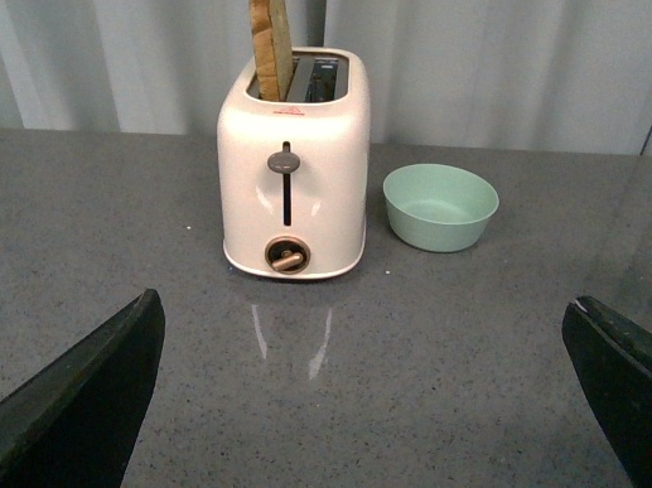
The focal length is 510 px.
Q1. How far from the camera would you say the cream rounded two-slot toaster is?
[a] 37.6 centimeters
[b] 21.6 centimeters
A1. a

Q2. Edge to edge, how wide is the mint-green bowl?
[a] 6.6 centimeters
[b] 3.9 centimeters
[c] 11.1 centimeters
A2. c

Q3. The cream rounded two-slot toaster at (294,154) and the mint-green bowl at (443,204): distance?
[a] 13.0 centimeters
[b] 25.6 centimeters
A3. b

